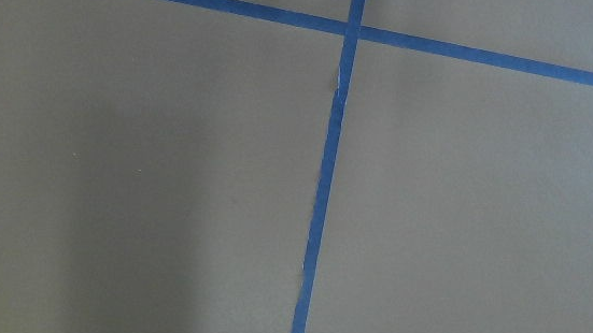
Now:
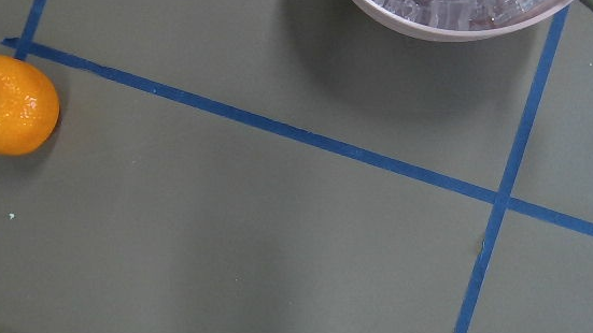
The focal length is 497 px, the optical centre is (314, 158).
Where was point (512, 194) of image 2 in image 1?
[363, 23]
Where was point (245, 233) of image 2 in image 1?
[78, 102]
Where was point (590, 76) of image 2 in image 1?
out of view
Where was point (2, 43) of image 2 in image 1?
out of view
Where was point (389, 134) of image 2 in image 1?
out of view
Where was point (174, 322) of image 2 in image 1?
[14, 210]
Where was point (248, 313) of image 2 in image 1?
[95, 188]
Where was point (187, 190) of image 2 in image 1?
[2, 62]
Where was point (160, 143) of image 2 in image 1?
out of view
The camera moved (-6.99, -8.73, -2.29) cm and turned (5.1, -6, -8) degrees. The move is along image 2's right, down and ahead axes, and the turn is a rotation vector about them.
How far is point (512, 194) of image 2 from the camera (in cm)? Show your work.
Same point in image 1: (363, 23)
Lens distortion: small
With the camera's turn undone = (363, 23) rotated by (-5.1, 6, 8) degrees = (430, 79)
Parallax in y = 79 − 194 = -115 px
Pixels from centre = 79 − 158 = -79 px
Depth = (focal length × move down − pixels from centre × move ahead) / parallax = (497 × (-8.73) − (-79) × (-2.29)) / (-115) = (-4338.81 − 180.91) / (-115) = -4519.72 / (-115) = 39.3 cm
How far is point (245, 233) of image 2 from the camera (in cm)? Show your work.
Same point in image 1: (78, 102)
Lens distortion: small
With the camera's turn undone = (78, 102) rotated by (-5.1, 6, 8) degrees = (147, 121)
Parallax in y = 121 − 233 = -112 px
Pixels from centre = 121 − 158 = -37 px
Depth = (focal length × move down − pixels from centre × move ahead) / parallax = (497 × (-8.73) − (-37) × (-2.29)) / (-112) = (-4338.81 − 84.73) / (-112) = -4423.54 / (-112) = 39.5 cm
